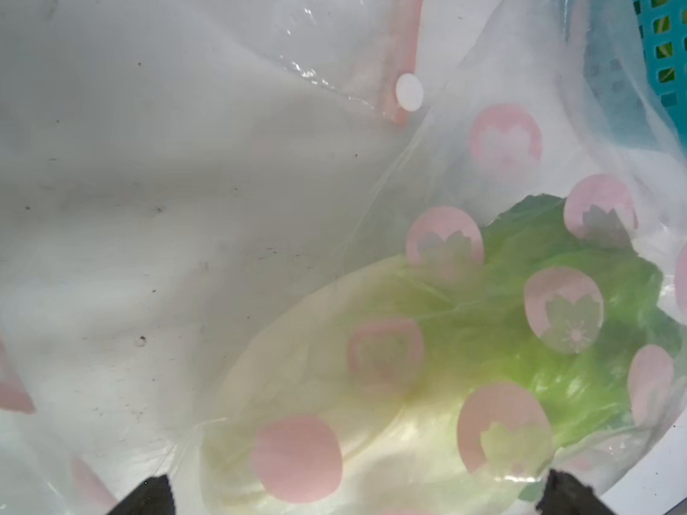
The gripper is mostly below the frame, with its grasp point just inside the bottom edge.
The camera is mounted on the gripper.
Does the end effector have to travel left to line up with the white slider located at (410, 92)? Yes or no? No
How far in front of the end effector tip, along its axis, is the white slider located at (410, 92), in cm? 14.1 centimetres
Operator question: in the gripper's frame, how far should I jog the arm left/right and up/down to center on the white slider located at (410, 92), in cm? Right: 2.3 centimetres, then up: 6.9 centimetres
